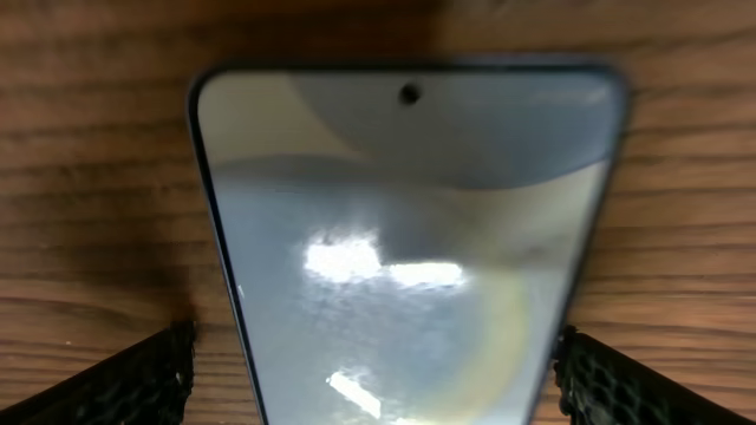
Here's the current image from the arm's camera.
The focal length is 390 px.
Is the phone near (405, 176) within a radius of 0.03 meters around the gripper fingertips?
Nope
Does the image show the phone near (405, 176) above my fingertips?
Yep
